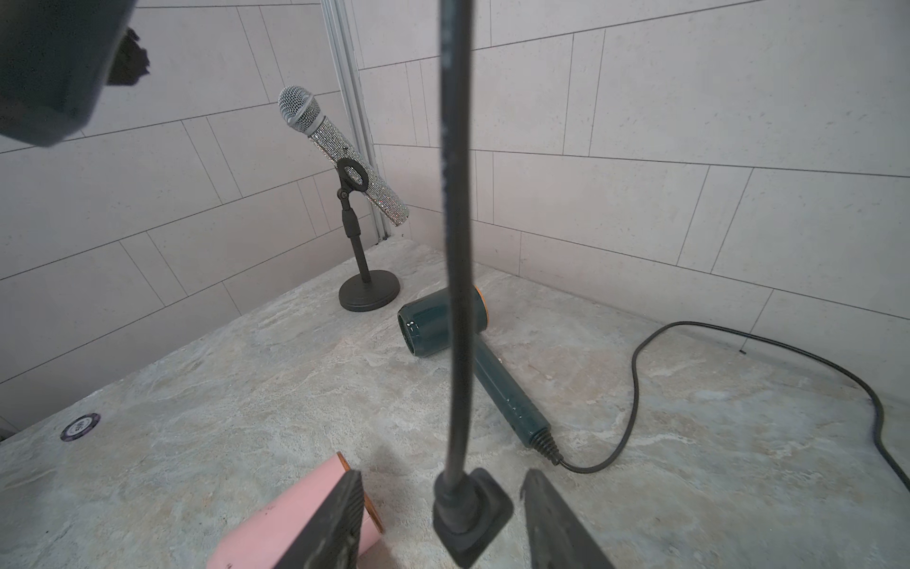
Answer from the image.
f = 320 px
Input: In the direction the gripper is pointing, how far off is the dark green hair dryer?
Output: 31.4 centimeters
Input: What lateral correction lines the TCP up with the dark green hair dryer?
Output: left by 2.9 centimeters
